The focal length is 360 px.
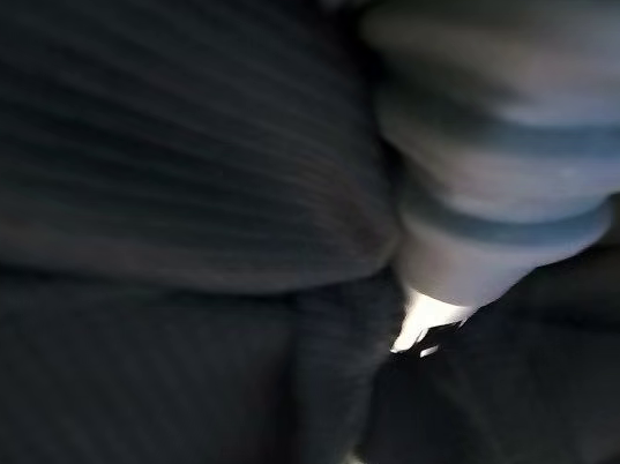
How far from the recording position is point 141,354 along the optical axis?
6.6 cm

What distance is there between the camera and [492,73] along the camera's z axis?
7.8 centimetres

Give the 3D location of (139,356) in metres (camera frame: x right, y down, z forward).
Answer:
(-0.032, 0.023, 0.066)

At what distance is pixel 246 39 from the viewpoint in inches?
2.77

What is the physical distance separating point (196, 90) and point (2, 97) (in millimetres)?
28

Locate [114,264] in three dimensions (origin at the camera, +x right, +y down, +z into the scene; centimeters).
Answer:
(-3.3, 0.6, 6.1)

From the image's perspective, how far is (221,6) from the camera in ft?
0.218

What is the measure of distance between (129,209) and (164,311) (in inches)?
0.85

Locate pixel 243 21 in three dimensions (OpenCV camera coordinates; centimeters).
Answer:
(-1.2, -3.9, 7.0)

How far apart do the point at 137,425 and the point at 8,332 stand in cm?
2.7

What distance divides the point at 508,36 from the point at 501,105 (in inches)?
0.57

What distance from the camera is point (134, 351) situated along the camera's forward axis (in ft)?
0.213

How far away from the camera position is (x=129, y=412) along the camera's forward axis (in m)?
0.063

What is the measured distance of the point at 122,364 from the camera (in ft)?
0.208

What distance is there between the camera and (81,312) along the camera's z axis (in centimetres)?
6.0

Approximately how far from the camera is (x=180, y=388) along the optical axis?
71mm

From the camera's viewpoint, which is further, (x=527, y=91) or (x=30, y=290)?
(x=527, y=91)

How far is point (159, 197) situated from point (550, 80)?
78 mm
